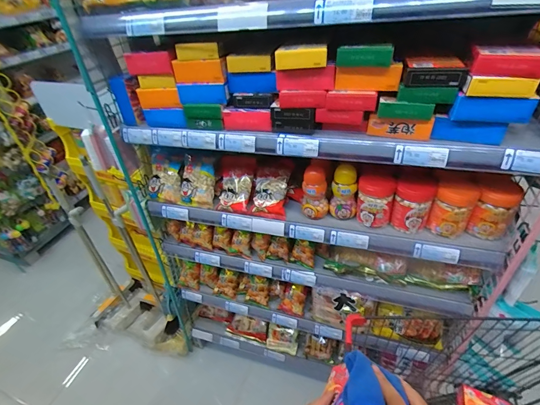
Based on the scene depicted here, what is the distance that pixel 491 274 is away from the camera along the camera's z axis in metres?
0.79

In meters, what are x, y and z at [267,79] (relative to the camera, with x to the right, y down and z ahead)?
(-0.007, -0.267, 0.663)

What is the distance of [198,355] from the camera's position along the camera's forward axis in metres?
1.56

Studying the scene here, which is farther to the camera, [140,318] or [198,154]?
[140,318]

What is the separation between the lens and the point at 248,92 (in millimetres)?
692

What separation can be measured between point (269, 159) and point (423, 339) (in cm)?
75.3

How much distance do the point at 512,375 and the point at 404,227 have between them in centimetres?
56.9

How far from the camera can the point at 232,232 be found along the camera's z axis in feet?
3.31

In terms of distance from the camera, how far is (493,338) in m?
0.80

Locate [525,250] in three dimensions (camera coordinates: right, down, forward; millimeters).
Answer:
(521, 99, 647)

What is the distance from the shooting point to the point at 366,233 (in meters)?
0.79

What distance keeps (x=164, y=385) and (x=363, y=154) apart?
156.1 centimetres

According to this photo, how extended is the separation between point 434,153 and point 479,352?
1.946 feet

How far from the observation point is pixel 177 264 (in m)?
1.28

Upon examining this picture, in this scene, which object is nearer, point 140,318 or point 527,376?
point 527,376

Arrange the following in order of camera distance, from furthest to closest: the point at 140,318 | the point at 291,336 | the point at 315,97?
the point at 140,318, the point at 291,336, the point at 315,97

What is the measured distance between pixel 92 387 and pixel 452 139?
202.1 centimetres

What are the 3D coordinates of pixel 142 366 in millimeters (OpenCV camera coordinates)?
(-679, 874, 1607)

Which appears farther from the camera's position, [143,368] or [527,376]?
[143,368]

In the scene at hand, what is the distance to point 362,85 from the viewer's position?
0.60m

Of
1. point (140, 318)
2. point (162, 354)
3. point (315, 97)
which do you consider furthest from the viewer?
point (140, 318)

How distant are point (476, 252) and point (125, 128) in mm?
941

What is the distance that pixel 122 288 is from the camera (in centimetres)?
180.0
